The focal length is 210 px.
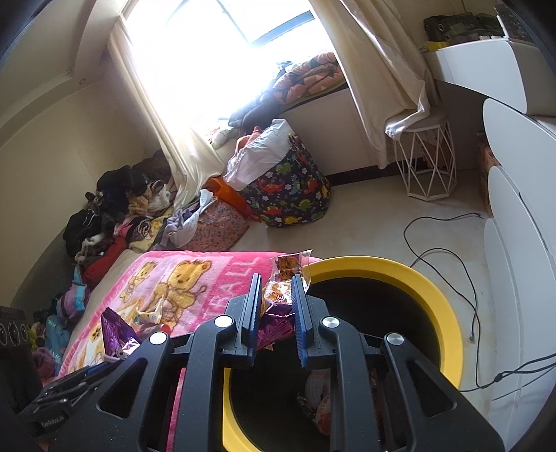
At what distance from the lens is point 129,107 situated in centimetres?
189.3

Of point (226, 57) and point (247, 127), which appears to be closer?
point (247, 127)

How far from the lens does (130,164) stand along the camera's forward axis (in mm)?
2163

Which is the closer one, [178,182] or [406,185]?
[406,185]

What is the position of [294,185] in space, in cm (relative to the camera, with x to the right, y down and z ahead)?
(10.1, -24.2, 119.5)

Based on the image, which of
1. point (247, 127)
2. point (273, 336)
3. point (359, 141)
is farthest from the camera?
point (247, 127)

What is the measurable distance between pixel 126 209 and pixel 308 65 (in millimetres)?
1793

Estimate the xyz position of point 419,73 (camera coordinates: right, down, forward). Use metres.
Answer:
(0.665, -0.717, 0.619)

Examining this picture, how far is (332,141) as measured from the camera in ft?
4.263

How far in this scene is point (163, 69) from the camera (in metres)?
1.459

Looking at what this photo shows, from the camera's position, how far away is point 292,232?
137.0 centimetres

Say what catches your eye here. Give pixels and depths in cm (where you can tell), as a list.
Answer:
- white wire stool (429, 163)
- dinosaur-print hamper (289, 194): 121.8 cm
- wide window (221, 45)

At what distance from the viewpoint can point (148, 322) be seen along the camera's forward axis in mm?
386

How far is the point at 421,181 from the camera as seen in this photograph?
1008 mm

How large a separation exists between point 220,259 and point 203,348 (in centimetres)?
42.1

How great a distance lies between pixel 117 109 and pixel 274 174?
2.653 meters

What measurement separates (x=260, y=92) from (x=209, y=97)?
1.095 m

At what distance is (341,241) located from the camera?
1.087 meters
